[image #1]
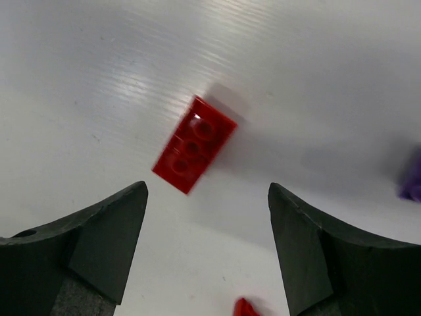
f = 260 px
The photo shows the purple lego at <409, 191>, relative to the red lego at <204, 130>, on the right.
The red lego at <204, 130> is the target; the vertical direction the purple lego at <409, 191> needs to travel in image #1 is up.
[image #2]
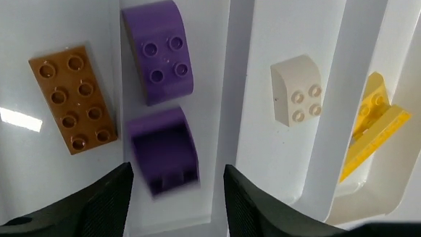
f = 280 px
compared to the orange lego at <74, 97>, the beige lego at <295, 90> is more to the right in this shot.
